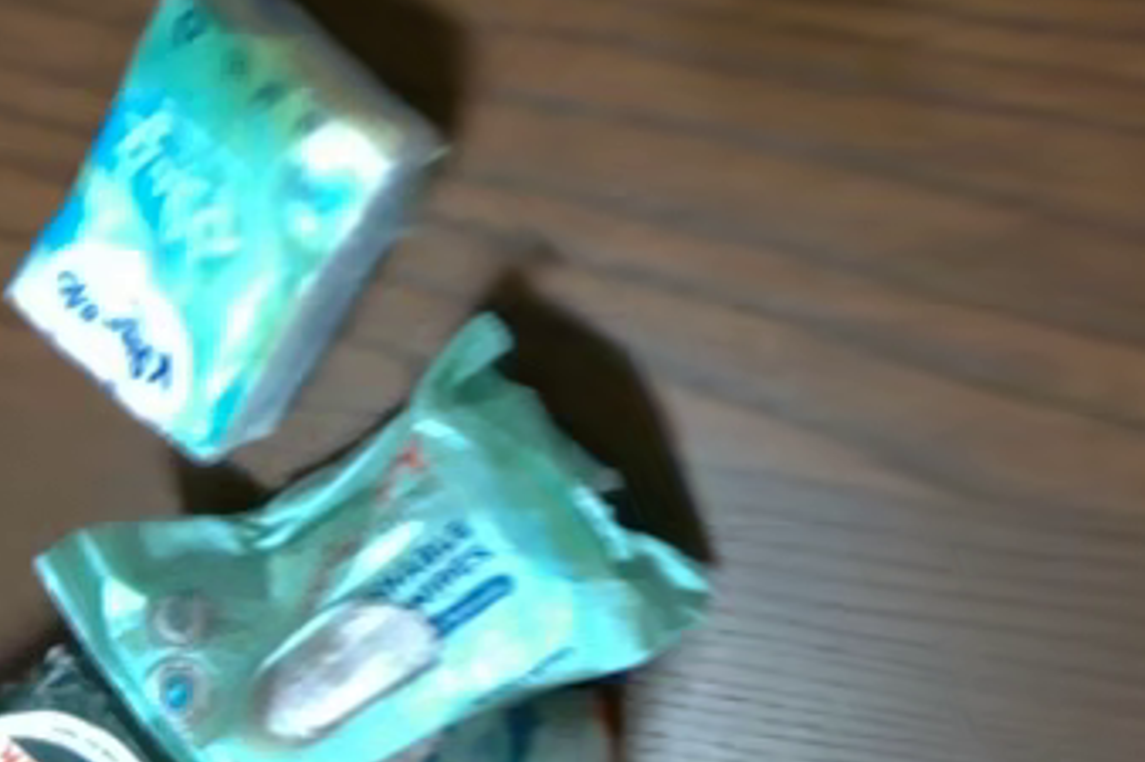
the packet at pixel (215, 238) observed depth (meters)	0.18
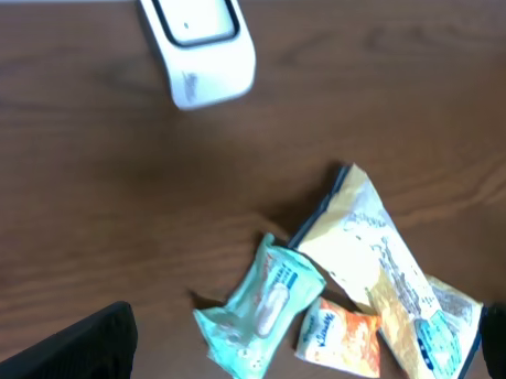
the orange-red packet observed depth (meters)	0.29
